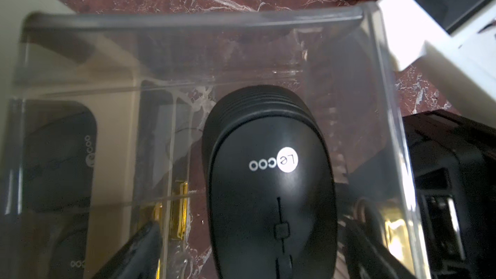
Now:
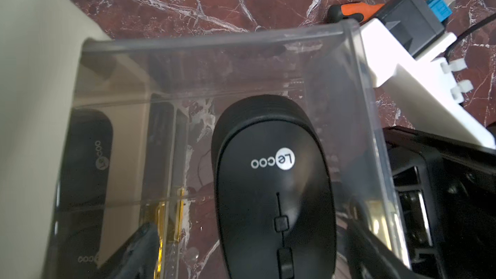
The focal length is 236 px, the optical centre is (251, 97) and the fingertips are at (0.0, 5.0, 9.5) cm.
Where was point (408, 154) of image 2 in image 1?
[438, 152]
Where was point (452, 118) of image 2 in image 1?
out of view
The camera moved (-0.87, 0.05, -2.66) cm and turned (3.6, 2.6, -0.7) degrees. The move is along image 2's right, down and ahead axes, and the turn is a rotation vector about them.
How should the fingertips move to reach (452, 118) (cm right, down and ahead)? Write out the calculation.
Same point in image 1: out of view, so can't triangulate
Depth ≈ 12.4 cm
Right of the camera = (x − centre x) × depth ÷ focal length = (452 − 251) × 12.4 ÷ 236 = 10.6 cm
Down from the camera = (y − centre y) × depth ÷ focal length = (118 − 97) × 12.4 ÷ 236 = 1.1 cm
From the fingertips = (right, down, depth) − fingertips = (10.6, 1.1, 12.4) − (0.0, 5.0, 9.5) = (10.6, -3.9, 2.9) cm
Is that point where the fingertips would close? no
